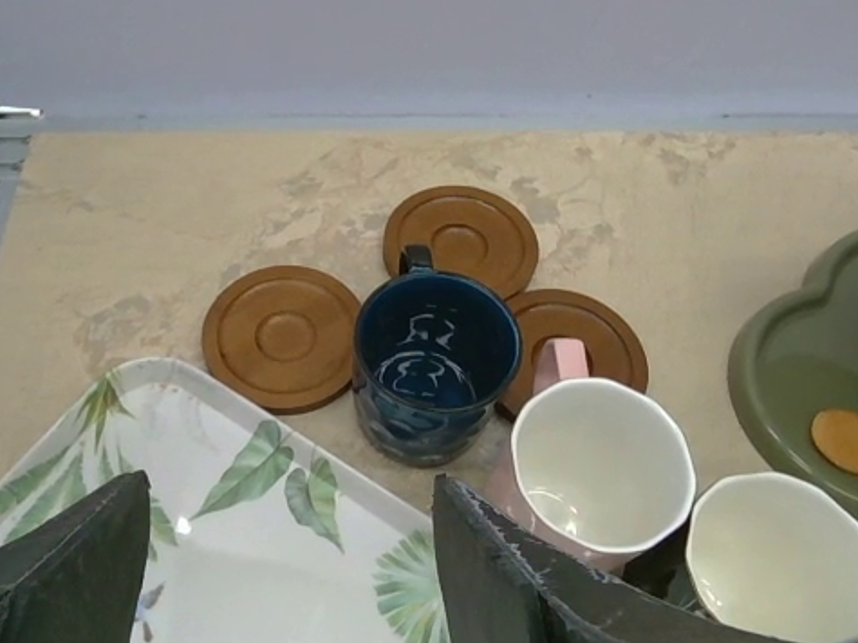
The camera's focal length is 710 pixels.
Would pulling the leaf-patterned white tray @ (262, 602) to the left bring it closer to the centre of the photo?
no
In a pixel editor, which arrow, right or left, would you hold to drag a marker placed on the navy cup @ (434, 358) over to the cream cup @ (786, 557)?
right
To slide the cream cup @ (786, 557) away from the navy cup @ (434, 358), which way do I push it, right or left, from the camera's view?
right
